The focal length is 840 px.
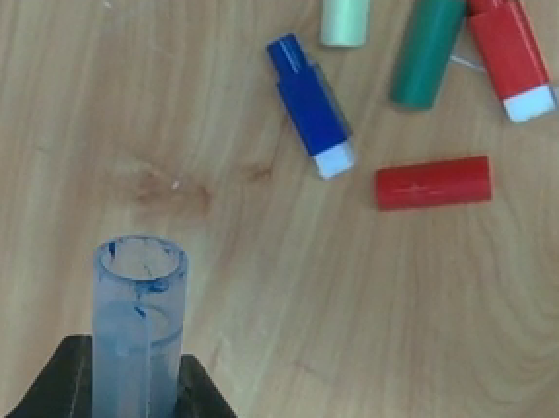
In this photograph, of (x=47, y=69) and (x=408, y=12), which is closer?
(x=408, y=12)

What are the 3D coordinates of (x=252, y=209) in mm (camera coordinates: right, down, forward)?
(-9, 0, 263)

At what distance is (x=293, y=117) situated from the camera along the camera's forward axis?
24.3cm

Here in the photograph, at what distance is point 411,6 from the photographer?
0.241 metres

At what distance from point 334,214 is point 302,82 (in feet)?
0.139

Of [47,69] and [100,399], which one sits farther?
[47,69]

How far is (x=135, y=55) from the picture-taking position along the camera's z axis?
25.9cm

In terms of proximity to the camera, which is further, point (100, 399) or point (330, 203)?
point (330, 203)

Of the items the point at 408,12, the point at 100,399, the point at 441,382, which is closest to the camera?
the point at 100,399

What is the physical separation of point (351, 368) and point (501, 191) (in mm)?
70

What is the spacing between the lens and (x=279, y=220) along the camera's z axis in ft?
0.859

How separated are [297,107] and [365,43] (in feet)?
0.086

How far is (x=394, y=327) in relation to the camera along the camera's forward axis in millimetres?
262

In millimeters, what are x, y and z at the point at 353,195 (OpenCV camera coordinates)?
(21, -4, 256)

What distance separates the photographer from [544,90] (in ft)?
0.752

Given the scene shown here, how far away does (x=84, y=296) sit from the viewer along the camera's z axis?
0.920ft

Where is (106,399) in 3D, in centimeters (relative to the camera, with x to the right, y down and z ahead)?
(-2.3, 2.5, 10.7)

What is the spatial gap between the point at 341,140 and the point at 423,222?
3.6 cm

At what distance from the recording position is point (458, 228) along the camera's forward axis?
25.2 centimetres

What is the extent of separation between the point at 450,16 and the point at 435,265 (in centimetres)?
7.1

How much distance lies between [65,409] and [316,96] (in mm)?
151

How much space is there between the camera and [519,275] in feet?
0.826

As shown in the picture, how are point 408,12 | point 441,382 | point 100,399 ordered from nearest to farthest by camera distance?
point 100,399, point 408,12, point 441,382
